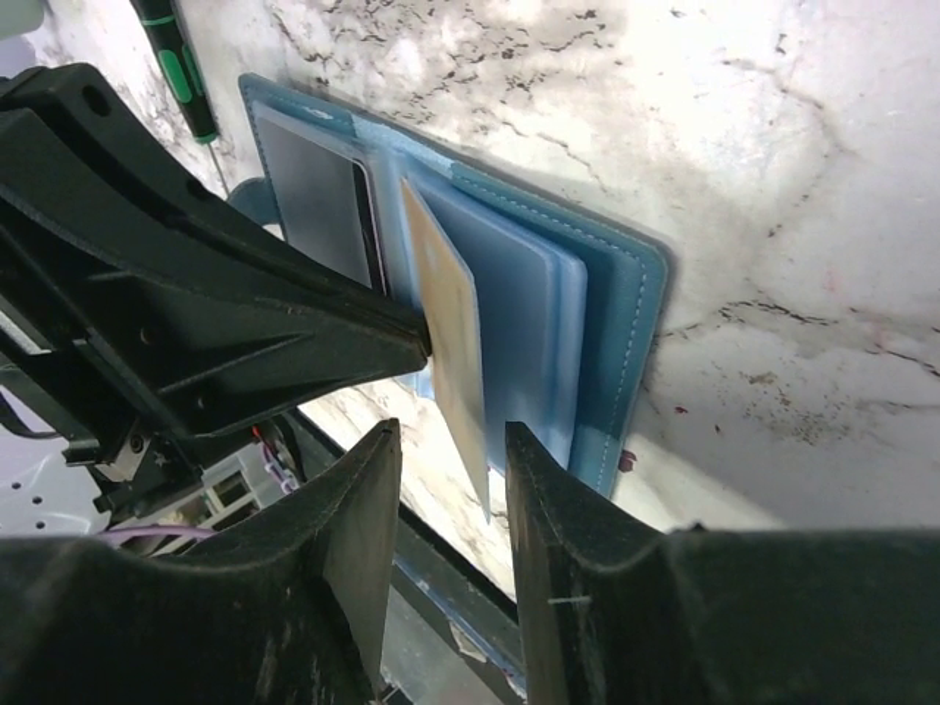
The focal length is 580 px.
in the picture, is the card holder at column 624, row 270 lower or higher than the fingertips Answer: Higher.
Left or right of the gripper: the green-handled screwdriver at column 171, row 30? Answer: Left.
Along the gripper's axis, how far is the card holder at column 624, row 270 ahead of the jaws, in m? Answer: Around 0.008 meters.
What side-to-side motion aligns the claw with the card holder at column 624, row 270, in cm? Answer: Right by 3.7 centimeters.
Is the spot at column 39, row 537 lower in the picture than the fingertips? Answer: Yes.
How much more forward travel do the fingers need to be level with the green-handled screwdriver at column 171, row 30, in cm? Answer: Around 16.5 centimeters.
